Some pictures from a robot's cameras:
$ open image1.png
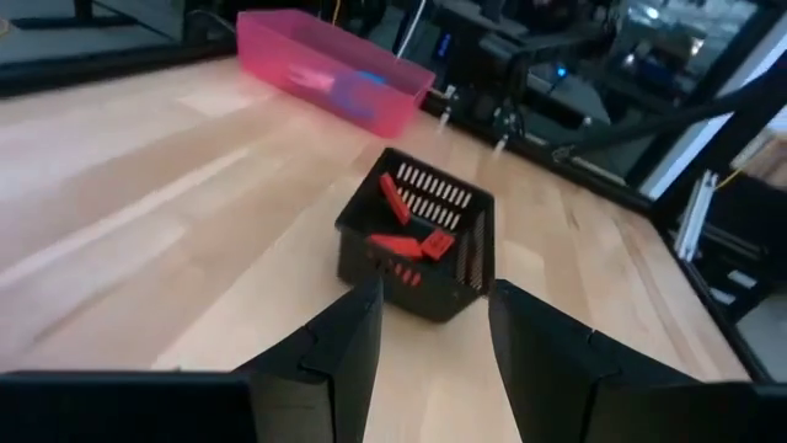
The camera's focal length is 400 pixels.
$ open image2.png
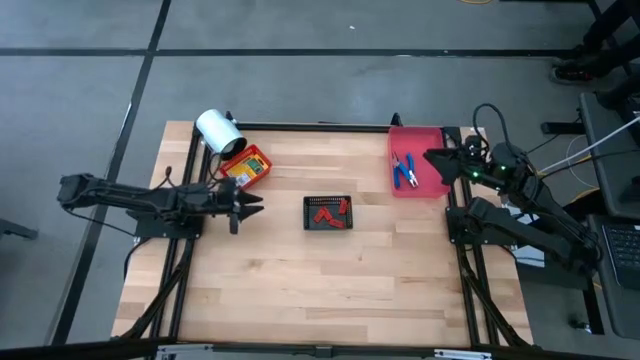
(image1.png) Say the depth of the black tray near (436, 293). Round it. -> 27 centimetres
